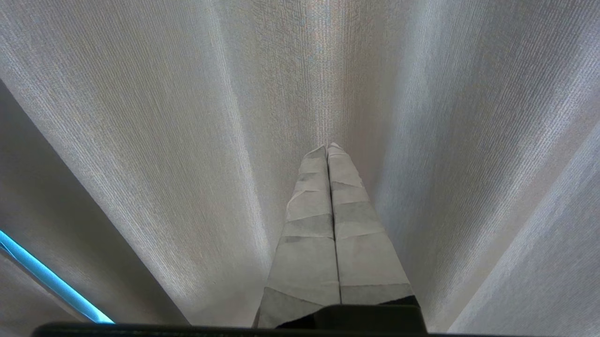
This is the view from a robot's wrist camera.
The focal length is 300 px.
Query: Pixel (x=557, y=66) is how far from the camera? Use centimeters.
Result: It's 13.5 centimeters away.
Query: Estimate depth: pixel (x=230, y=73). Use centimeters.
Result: 14.8 centimeters, roughly.
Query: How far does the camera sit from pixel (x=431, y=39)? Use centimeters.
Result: Pixel (x=431, y=39) sits about 14.0 centimeters away.
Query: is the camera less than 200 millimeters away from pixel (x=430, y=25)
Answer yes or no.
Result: Yes.
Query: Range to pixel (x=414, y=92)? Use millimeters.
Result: Roughly 155 millimeters from the viewpoint.
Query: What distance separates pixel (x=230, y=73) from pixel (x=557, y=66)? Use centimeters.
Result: Straight line: 15.1 centimeters.
